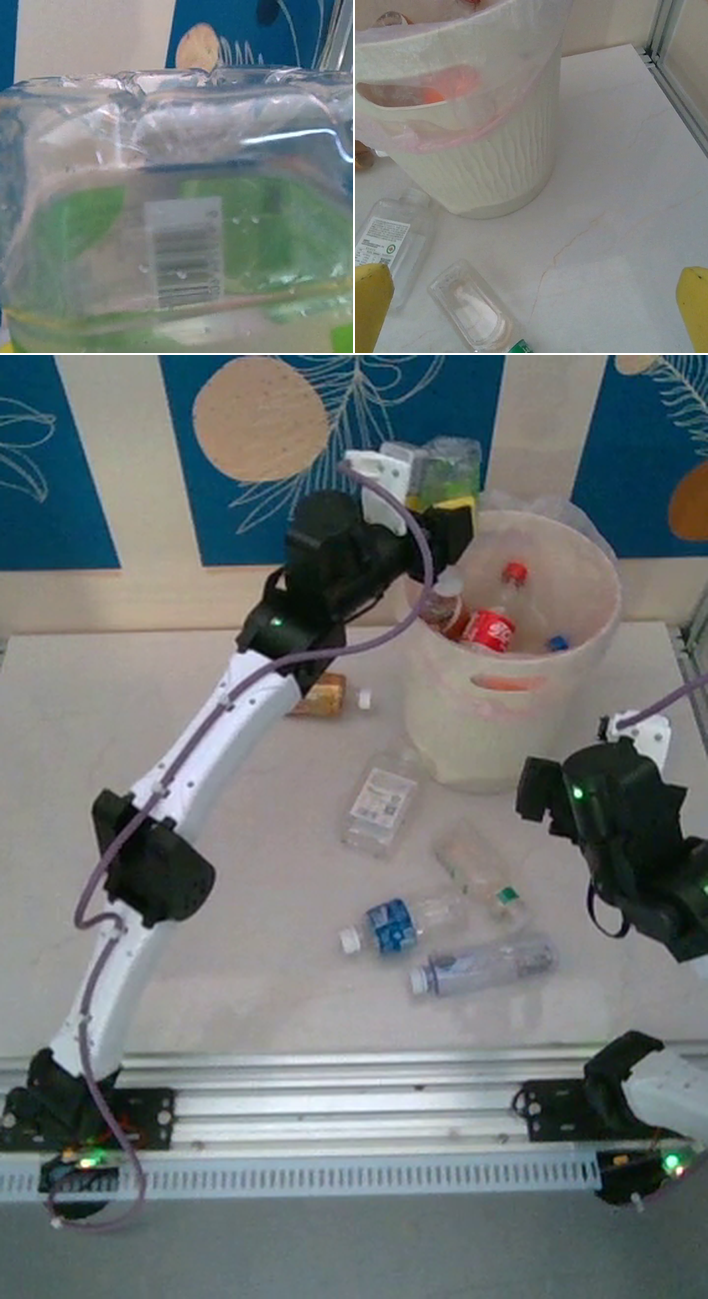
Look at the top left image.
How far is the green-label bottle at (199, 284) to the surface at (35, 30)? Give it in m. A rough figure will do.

about 0.28 metres

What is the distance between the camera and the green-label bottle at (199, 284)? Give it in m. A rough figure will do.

about 0.06 metres

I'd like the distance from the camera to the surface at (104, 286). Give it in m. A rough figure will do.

about 0.06 metres

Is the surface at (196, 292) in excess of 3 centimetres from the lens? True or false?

true

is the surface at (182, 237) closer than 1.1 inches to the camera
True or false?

false

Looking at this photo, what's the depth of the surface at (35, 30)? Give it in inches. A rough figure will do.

about 12 inches

